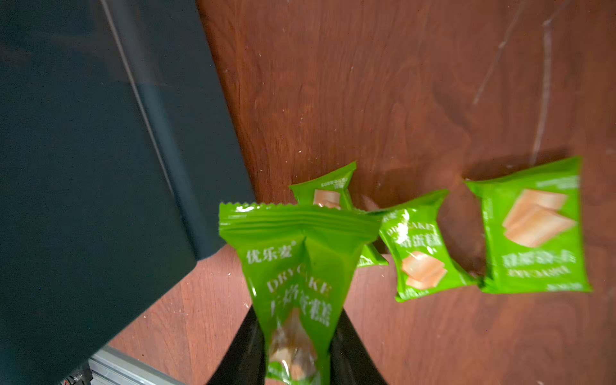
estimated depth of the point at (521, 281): 0.13 m
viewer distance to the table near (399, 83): 0.14 m
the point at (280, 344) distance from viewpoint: 0.07 m
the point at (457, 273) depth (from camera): 0.13 m
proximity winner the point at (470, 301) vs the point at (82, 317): The point at (82, 317)
